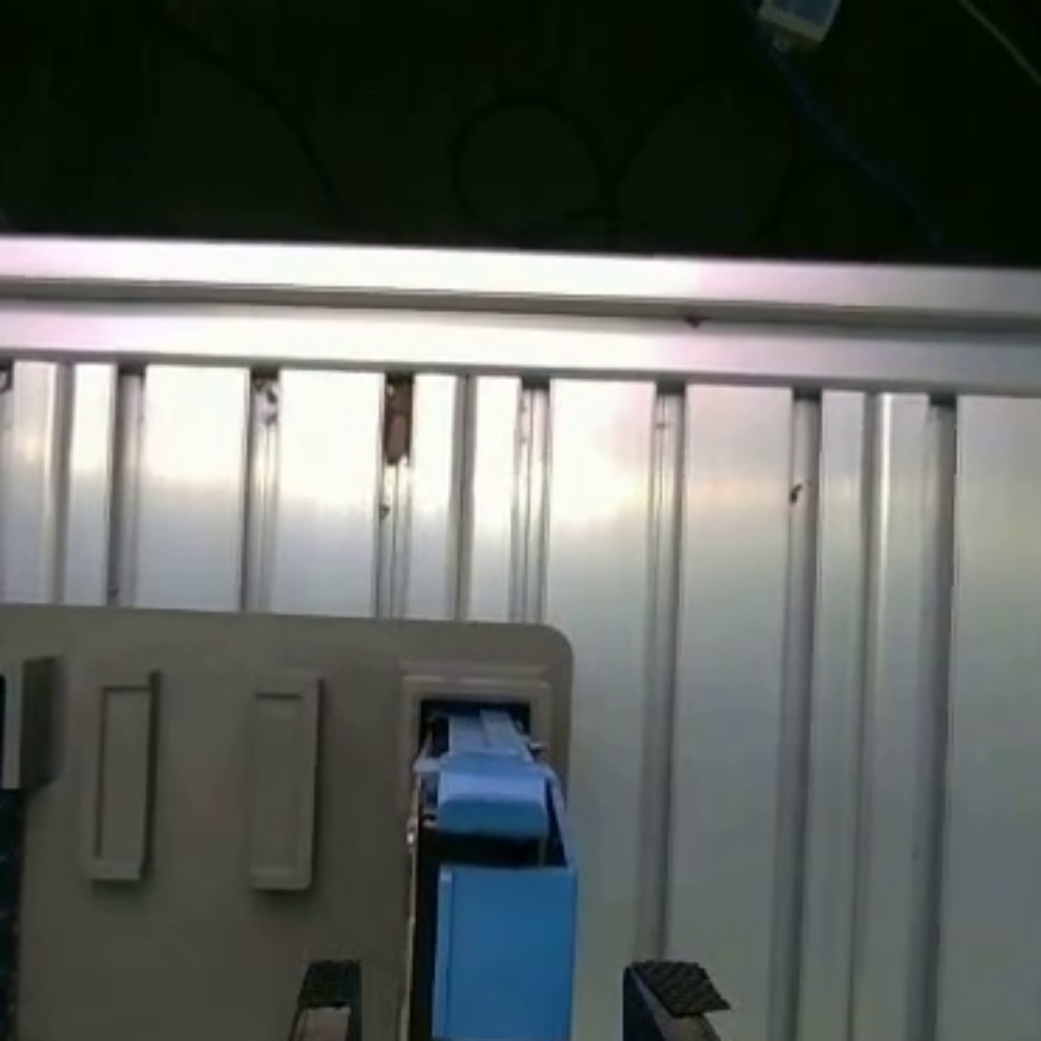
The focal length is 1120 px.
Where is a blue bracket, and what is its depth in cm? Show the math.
Pixel: (506, 913)
Opposite edges: (437, 881), (577, 873)
Size in pixels = sqrt((577 - 437)^2 + (881 - 873)^2) = 140 px
Physical size ≈ 2.1 cm
Distance from the camera = focal length * physical size / size in pixels = 1120 * 2.1 / 140 = 16.8 cm
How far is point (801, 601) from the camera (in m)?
0.329
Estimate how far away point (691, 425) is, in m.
0.328
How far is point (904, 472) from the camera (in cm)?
32.7
